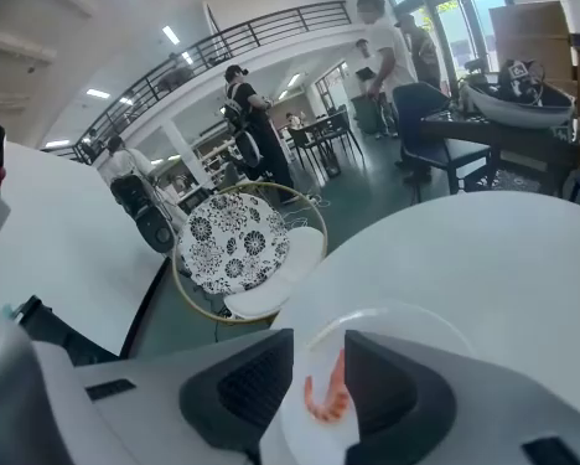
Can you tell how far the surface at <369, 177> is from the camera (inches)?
around 76.4 in
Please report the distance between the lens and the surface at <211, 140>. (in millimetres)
around 4119 mm
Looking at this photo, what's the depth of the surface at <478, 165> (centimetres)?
around 66.2 cm
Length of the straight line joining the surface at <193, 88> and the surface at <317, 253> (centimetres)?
around 471.3 cm
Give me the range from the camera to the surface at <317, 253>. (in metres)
around 0.601 m
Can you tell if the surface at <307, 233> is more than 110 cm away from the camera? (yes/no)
no
